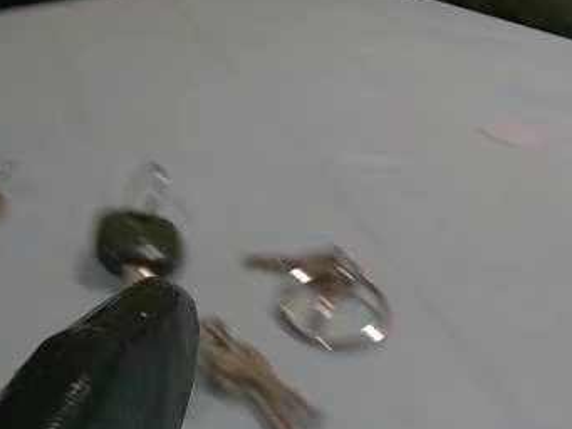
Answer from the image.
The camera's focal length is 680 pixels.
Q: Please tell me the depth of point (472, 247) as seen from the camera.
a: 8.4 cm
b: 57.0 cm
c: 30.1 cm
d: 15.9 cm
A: c
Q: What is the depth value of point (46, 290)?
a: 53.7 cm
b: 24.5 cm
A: b
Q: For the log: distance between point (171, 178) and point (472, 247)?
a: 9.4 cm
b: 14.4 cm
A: b
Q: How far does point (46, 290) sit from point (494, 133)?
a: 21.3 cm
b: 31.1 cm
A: b
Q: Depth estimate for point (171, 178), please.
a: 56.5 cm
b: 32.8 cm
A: b
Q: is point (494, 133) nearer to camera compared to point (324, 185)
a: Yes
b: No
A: b
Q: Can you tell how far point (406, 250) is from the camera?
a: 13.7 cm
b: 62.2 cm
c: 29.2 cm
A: c
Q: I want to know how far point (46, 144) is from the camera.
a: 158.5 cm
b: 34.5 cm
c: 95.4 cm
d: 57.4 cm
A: b
